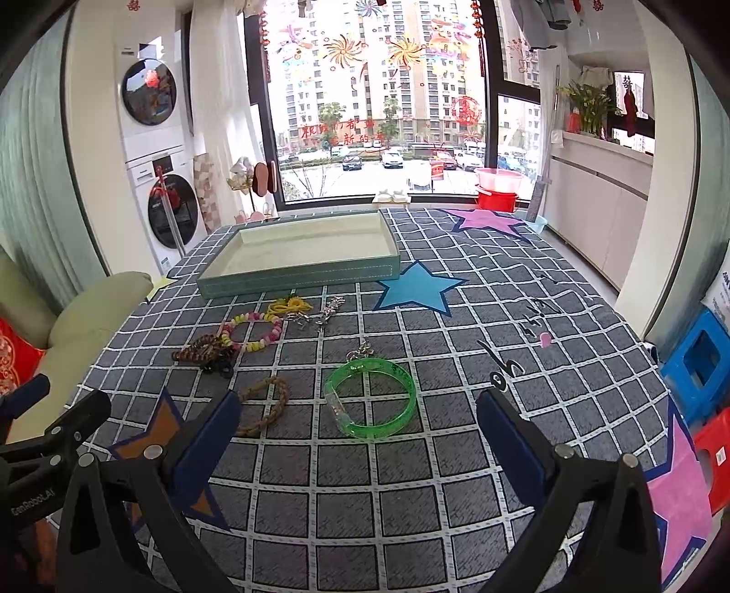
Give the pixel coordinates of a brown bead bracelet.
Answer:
(200,351)

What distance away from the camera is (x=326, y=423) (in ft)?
0.69

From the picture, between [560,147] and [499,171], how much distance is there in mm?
553

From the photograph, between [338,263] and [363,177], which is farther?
[363,177]

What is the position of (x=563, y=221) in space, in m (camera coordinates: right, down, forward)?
(1.517, -0.667, 1.574)

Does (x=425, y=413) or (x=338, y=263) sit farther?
(x=338, y=263)

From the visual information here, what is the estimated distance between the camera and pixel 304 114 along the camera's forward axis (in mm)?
1725

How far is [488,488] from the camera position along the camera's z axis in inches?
5.90

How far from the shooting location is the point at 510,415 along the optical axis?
0.08 meters

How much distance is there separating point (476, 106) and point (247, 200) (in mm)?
1935

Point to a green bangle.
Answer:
[371, 397]

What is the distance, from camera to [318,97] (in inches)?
64.55

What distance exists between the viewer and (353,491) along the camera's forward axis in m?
0.16

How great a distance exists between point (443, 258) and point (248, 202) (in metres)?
1.97

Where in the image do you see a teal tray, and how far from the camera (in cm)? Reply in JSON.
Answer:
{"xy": [297, 279], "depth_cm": 36.2}

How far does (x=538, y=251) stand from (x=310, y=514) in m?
0.51

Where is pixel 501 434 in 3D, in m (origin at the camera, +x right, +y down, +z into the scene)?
(0.048, 0.041, 0.078)

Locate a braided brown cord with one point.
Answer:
(267,402)

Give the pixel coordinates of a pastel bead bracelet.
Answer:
[253, 330]

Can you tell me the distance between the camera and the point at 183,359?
269 mm

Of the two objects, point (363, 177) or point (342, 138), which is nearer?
point (342, 138)

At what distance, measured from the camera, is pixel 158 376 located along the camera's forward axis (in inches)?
9.96
